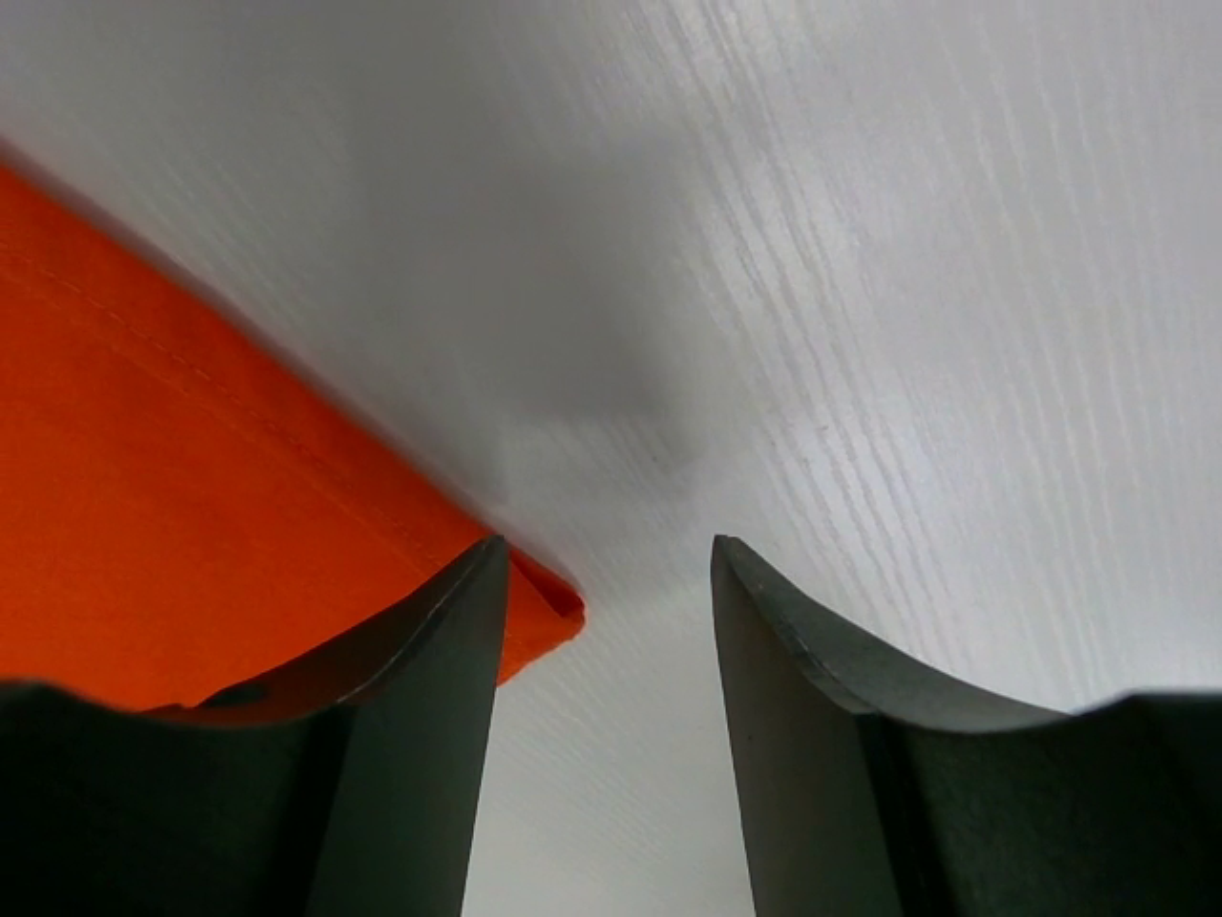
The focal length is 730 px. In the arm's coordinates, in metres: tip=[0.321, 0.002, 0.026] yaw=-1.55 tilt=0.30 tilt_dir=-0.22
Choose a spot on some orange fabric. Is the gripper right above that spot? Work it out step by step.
Orange fabric: pixel (201, 524)
Spot straight below the gripper: (602, 510)
Offset right in the image: about -0.086 m
Offset up in the image: about 0.002 m
Image right, in the arm's axes = (cos(yaw), sin(yaw)) = (cos(-1.55), sin(-1.55)) = (0.021, -1.000)
Image up, in the arm's axes = (-sin(yaw), cos(yaw)) = (1.000, 0.021)
Move = offset right * image right + offset up * image up = -0.086 * (0.021, -1.000) + 0.002 * (1.000, 0.021) = (0.000, 0.086) m
Target = tip + move = (0.321, 0.002) + (0.000, 0.086) = (0.321, 0.088) m
Length of the move = sqrt(0.000^2 + 0.086^2) = 0.086 m
Lined up (within 0.02 m)? 0.086 >= 0.02, so no
